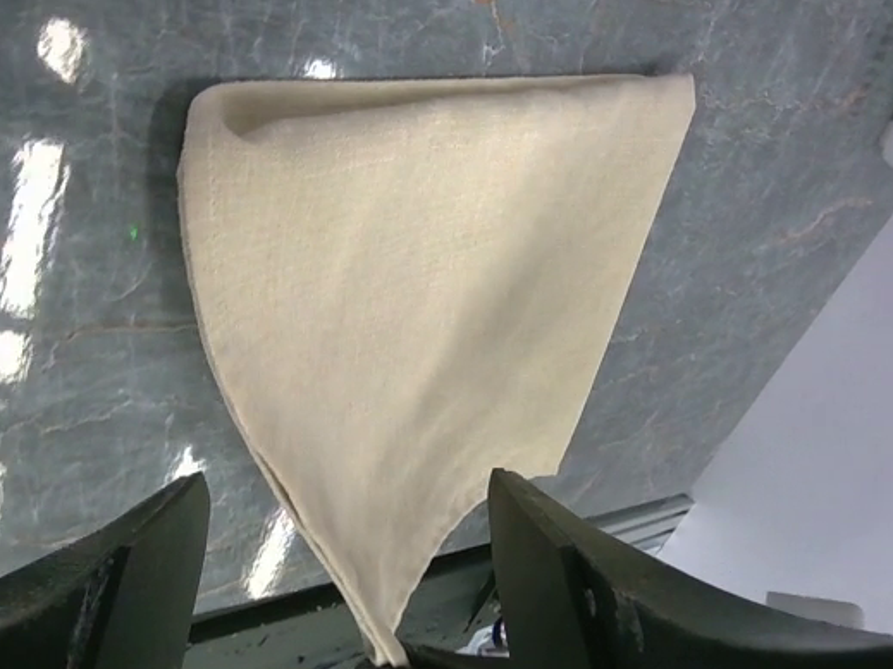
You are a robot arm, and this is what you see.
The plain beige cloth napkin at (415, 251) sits 143 millimeters from the gripper's fingertips.
